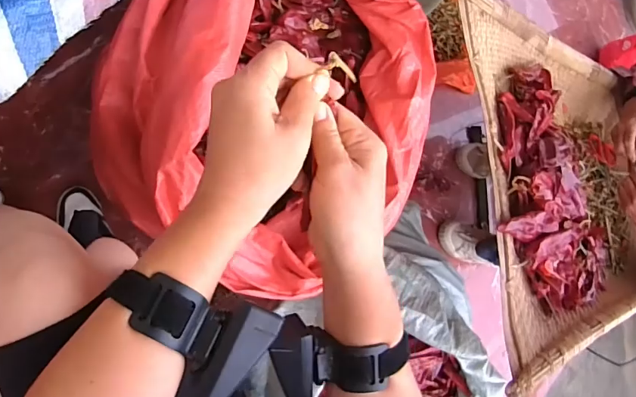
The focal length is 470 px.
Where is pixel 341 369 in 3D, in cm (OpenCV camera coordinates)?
(1.9, 11.9, 31.1)

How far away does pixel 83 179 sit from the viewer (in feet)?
2.759

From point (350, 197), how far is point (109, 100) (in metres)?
0.425

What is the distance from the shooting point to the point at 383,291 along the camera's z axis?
302mm

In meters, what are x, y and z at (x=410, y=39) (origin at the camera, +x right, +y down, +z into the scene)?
(0.141, -0.234, 0.656)

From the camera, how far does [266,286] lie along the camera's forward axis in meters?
0.574

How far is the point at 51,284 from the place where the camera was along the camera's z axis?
0.825 ft

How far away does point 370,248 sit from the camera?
30.1cm

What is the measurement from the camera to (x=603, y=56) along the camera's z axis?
5.683 ft

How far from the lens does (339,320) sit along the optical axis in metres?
0.313

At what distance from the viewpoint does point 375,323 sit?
0.302 m

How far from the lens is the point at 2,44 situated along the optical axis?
403 mm

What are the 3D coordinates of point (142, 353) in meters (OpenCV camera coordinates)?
(-0.092, 0.083, 0.225)

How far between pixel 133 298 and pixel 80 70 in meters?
0.782
